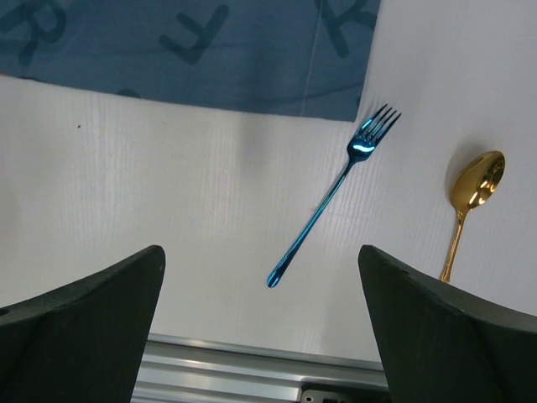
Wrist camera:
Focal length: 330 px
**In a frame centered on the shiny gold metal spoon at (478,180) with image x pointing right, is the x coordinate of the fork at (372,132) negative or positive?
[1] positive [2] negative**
2

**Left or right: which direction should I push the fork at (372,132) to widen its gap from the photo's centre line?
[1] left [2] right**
2

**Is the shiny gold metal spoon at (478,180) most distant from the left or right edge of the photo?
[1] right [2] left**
2

